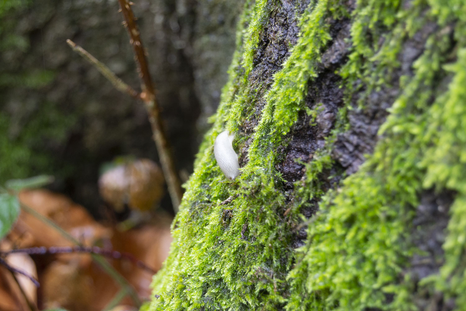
- Of the thin brown twig at (104, 70) and the surface at (170, 60), which one is farther from the camera?
- The surface at (170, 60).
- Which one is more distant from the lens: the white slug at (226, 155) or the green leaf at (29, 183)?
- The green leaf.
- Can you estimate how far the surface at (170, 60) is from the thin brown twig at (104, 70)?
- Around 5.8 inches.
